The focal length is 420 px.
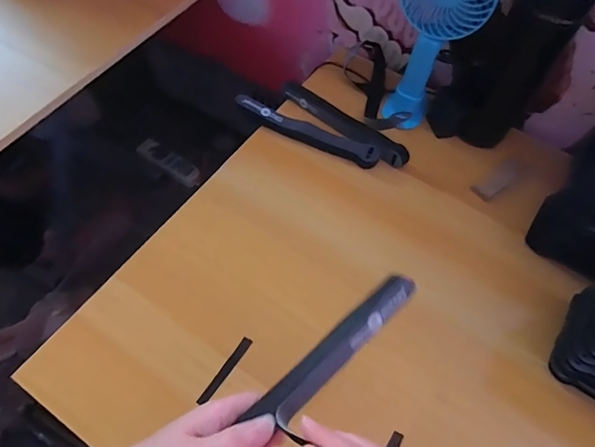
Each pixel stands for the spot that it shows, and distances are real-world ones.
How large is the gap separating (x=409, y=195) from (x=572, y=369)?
257mm

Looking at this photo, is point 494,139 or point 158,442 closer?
point 158,442

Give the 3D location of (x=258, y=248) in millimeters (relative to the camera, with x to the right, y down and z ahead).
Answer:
(-46, 29, 486)

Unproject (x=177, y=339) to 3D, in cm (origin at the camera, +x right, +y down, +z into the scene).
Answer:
(-12.4, 12.0, 43.4)

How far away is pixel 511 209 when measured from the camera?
533mm

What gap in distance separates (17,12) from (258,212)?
525mm

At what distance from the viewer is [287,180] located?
520mm

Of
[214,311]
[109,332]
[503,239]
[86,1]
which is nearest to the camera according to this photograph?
[109,332]

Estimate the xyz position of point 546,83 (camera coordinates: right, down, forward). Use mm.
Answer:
(328, -185, 551)

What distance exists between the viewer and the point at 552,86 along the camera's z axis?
564 millimetres

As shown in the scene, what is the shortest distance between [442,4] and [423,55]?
6.6 cm

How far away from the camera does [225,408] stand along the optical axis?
301 mm

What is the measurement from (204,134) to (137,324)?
0.80 m

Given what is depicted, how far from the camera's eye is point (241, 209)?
1.616 feet

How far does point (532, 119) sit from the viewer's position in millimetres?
619

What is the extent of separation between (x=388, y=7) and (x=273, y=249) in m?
0.40

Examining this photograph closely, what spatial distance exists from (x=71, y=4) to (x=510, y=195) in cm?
72.5

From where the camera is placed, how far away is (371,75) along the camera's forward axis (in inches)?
25.23

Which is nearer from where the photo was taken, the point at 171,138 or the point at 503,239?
the point at 503,239

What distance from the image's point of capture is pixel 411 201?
544mm

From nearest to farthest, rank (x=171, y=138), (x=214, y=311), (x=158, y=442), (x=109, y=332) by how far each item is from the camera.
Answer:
(x=158, y=442), (x=109, y=332), (x=214, y=311), (x=171, y=138)

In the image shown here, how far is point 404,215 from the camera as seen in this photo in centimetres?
54.0

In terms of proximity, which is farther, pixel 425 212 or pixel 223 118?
pixel 223 118
